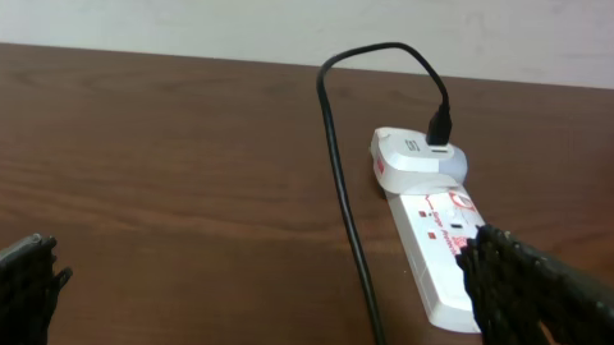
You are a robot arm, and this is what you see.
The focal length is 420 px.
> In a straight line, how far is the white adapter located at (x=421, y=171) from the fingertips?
10.6 in
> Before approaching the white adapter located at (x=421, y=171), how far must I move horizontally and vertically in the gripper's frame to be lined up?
5.3 in to the right, 4.0 in down
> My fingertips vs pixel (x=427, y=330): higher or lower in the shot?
higher
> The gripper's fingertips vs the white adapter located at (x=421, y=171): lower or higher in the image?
lower
